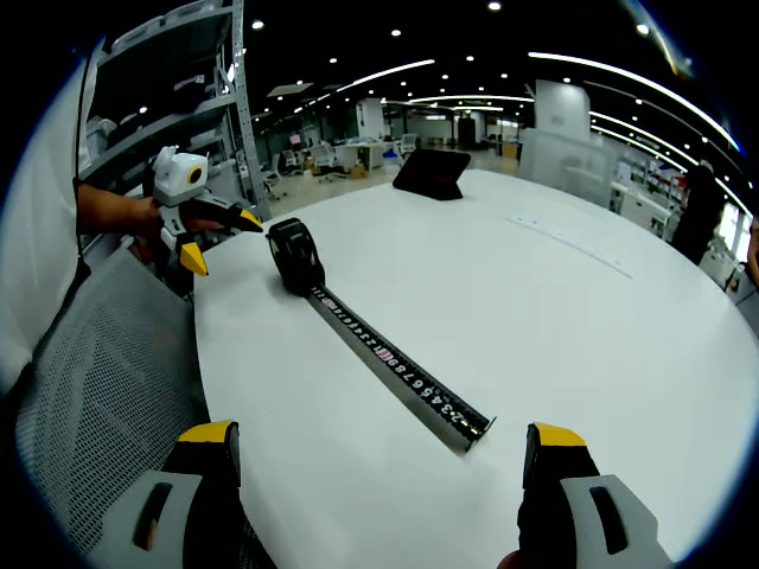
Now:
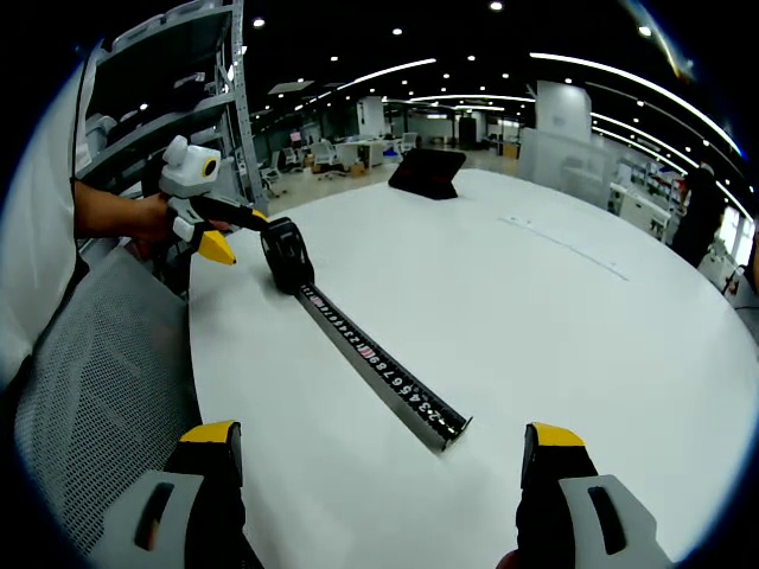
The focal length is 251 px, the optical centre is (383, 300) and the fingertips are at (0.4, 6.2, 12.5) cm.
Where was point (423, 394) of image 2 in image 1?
[445, 395]
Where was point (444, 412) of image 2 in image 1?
[467, 413]
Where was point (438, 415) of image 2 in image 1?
[460, 416]
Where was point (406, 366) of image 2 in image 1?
[425, 369]
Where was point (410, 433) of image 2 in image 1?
[432, 434]
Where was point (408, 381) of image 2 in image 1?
[429, 383]
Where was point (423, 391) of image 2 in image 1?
[445, 393]
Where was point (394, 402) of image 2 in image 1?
[415, 404]
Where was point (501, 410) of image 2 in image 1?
[512, 409]
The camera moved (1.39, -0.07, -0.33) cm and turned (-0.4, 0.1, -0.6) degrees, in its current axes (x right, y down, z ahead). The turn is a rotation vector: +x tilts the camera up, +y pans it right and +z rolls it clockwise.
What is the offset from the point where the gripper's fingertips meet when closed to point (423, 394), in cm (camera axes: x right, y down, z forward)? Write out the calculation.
In image 1: (445, 395)
Lens distortion: too large to triangulate
Estimated depth ≈ 17.5 cm
Right of the camera ≈ 3.0 cm
Down from the camera ≈ 6.9 cm
From the fingertips = (right, down, depth) - fingertips = (3.0, 6.9, 17.5) - (0.4, 6.2, 12.5) = (2.6, 0.7, 5.0) cm
Between the fingers? no
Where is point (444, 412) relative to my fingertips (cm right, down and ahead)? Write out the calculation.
In image 1: (467, 413)
Lens distortion: too large to triangulate
Estimated depth ≈ 16.0 cm
Right of the camera ≈ 4.3 cm
Down from the camera ≈ 7.8 cm
From the fingertips = (right, down, depth) - fingertips = (4.3, 7.8, 16.0) - (0.4, 6.2, 12.5) = (3.9, 1.6, 3.5) cm
Between the fingers? no
